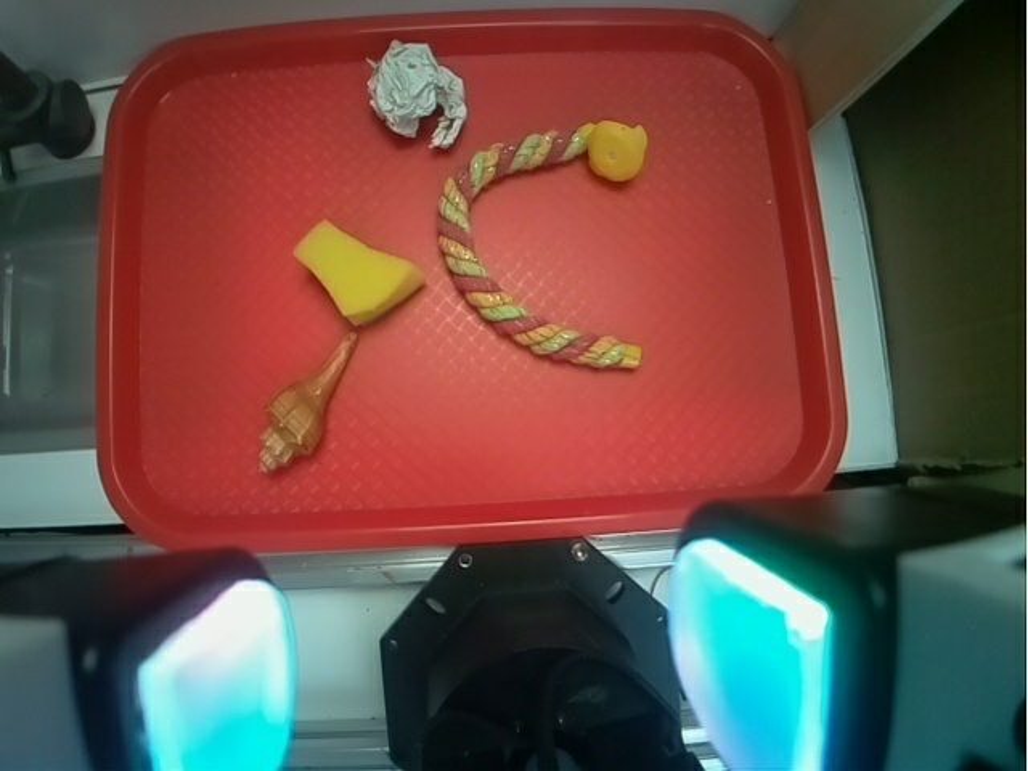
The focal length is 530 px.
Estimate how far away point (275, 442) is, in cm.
27.5
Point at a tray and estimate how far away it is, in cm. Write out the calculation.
Pixel: (546, 434)
Opposite edges: (100, 299), (825, 256)
Size in pixels = sqrt((825 - 100)^2 + (299 - 256)^2) = 726 px
True size ≈ 41.3 cm
Distance from the camera = focal length * true size / size in pixels = 530 * 41.3 / 726 = 30.2 cm
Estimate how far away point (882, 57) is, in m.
0.239
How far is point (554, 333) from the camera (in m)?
0.288
